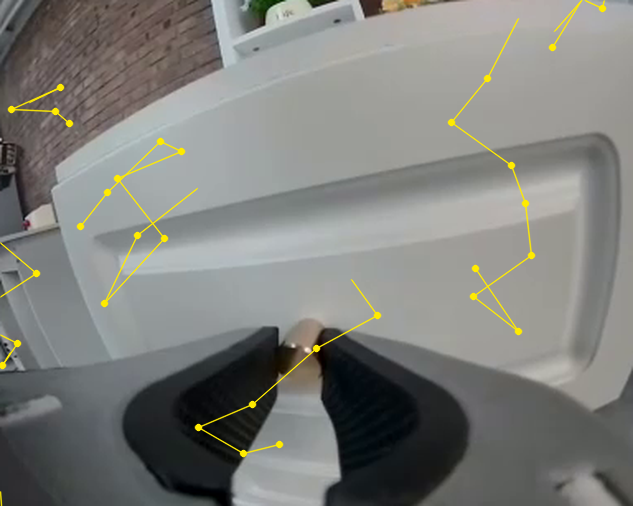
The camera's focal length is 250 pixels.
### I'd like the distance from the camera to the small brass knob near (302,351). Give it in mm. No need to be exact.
111 mm.

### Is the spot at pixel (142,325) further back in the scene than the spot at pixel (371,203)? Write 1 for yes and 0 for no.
1

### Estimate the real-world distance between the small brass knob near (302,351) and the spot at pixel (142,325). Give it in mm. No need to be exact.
115 mm.

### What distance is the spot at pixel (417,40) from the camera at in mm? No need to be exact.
77 mm.

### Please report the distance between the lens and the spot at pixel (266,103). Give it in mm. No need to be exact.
94 mm.

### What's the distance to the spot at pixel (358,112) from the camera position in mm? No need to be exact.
92 mm.

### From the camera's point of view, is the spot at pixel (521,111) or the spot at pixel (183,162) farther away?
The spot at pixel (183,162).

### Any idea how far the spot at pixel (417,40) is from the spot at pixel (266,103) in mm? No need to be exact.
72 mm.

